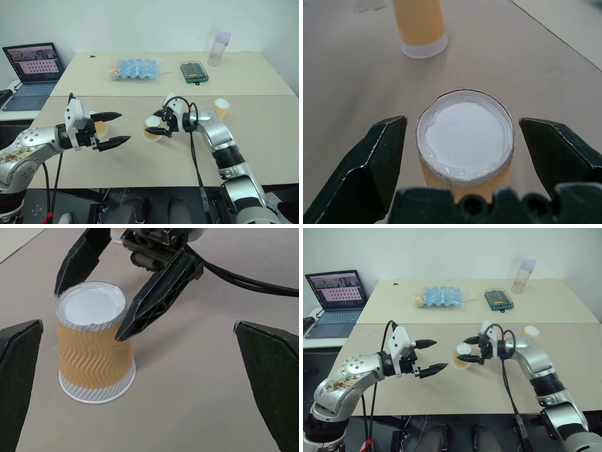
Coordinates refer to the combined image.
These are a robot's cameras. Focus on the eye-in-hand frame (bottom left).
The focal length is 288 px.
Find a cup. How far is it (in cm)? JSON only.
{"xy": [94, 343], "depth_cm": 19.3}
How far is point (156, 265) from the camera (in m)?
0.239
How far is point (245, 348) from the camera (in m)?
0.098
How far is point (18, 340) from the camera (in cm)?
8.0
